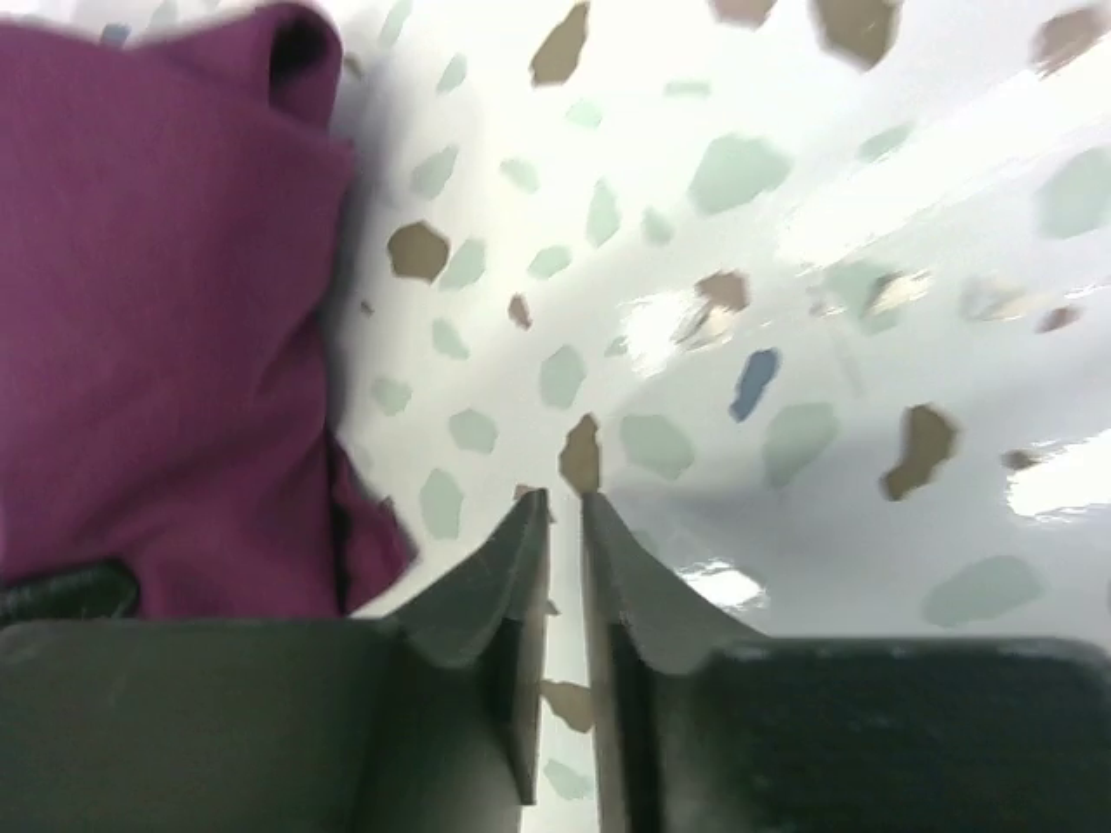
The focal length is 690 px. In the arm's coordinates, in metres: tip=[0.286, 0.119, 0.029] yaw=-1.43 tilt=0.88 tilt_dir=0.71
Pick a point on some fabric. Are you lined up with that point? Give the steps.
Fabric: at (176, 177)
Going straight down, the gripper lands at: (606, 490)
Offset right in the image: about -0.068 m
Offset up in the image: about 0.070 m
Image right, in the arm's axes = (cos(yaw), sin(yaw)) = (cos(-1.43), sin(-1.43)) = (0.140, -0.990)
Image up, in the arm's axes = (-sin(yaw), cos(yaw)) = (0.990, 0.140)
Move = offset right * image right + offset up * image up = -0.068 * (0.140, -0.990) + 0.070 * (0.990, 0.140) = (0.060, 0.077) m
Goal = tip + move = (0.286, 0.119) + (0.060, 0.077) = (0.346, 0.196) m
Length of the move = sqrt(0.060^2 + 0.077^2) = 0.098 m
Lined up (within 0.02 m)? 0.098 >= 0.02, so no
